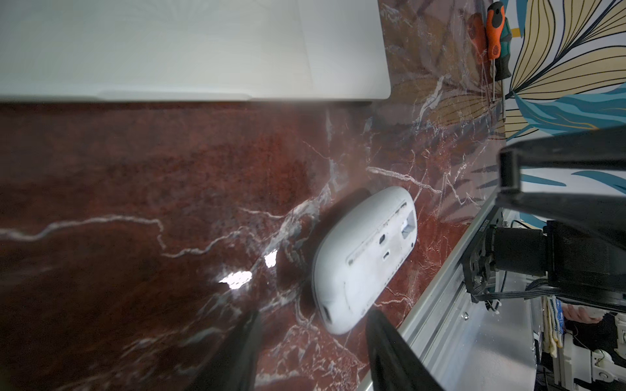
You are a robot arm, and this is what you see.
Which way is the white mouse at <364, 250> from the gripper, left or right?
right
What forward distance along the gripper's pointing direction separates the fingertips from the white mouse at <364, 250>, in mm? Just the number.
37
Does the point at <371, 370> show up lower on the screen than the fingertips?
yes
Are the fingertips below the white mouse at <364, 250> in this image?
yes
